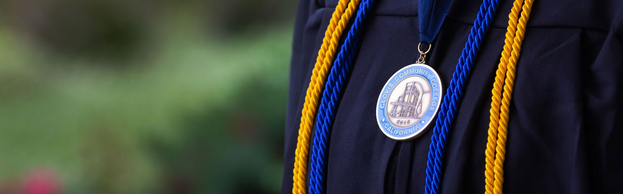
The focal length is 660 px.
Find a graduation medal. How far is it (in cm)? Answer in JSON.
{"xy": [409, 100], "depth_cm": 52.9}
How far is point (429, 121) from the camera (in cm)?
50.9
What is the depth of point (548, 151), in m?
0.466
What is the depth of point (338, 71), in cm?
59.6
